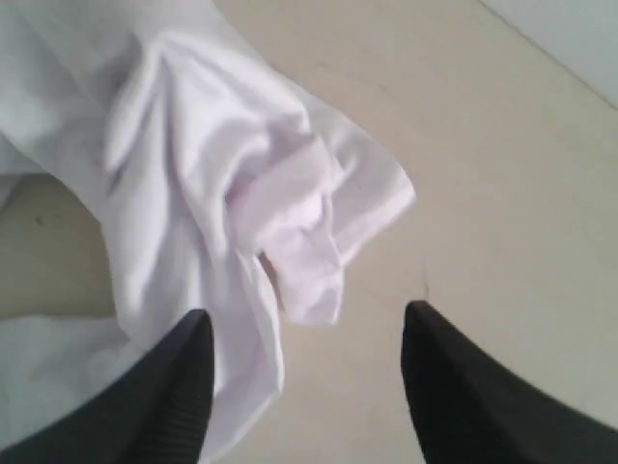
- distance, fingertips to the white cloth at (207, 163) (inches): 9
